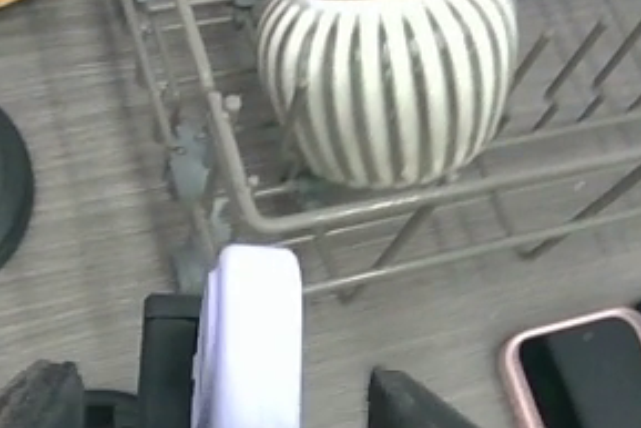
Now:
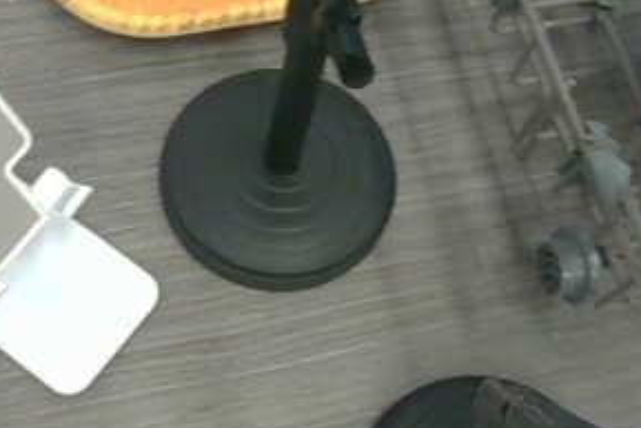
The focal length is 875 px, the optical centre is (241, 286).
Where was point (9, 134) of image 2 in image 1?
out of view
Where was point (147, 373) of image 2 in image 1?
out of view
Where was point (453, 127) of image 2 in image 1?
[105, 131]
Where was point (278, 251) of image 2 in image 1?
out of view
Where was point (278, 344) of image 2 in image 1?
out of view
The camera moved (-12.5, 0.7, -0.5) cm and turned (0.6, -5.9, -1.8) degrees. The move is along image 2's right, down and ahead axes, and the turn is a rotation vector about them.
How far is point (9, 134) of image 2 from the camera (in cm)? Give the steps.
Same point in image 1: out of view, so can't triangulate
Estimated depth ≈ 33.0 cm
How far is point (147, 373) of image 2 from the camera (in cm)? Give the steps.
Same point in image 1: out of view, so can't triangulate
Estimated depth ≈ 38.3 cm
